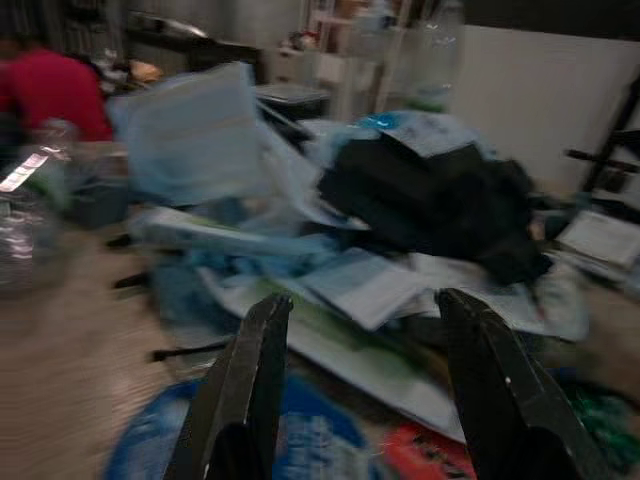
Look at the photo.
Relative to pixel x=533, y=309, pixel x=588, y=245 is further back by 181 mm.
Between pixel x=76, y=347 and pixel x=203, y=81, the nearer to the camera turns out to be pixel x=76, y=347.
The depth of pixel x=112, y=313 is 287 mm.
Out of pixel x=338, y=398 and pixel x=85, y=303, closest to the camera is pixel x=338, y=398.
